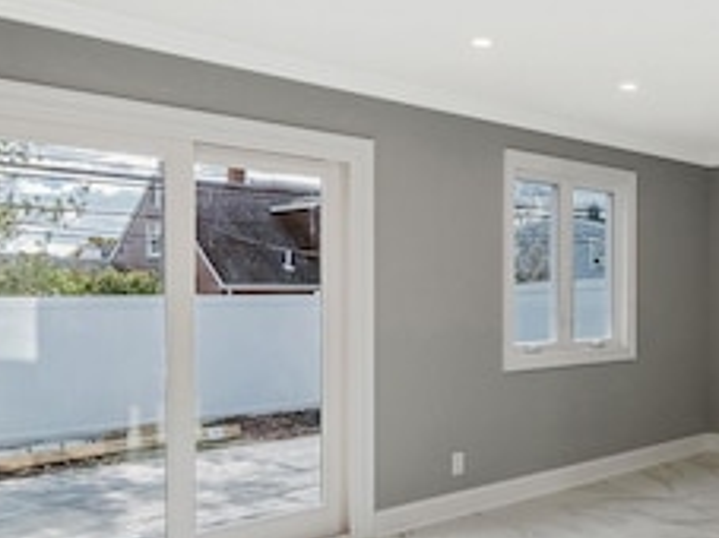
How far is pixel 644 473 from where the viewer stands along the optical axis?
658cm

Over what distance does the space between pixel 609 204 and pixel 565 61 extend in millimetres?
2362

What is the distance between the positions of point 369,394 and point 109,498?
1372mm

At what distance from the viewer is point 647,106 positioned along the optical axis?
5.62 m

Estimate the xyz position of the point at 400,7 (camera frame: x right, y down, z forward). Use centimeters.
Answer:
(20, -108, 400)

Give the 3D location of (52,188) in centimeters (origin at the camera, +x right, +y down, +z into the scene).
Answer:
(-121, -33, 439)

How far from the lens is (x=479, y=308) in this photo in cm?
581

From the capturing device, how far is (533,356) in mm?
6128

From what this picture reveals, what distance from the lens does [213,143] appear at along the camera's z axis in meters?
4.78

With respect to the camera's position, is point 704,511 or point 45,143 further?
point 704,511

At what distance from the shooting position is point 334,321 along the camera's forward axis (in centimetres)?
521

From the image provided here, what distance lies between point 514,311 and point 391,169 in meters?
1.33

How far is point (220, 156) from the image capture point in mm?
4832

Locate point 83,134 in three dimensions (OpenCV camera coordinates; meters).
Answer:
(-1.11, -0.57, 4.46)

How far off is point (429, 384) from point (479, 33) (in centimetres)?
215

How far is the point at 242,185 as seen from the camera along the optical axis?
4.92 meters

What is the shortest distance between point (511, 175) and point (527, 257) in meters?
0.60

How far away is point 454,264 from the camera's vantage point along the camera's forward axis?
224 inches

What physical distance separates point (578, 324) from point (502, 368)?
3.14 ft
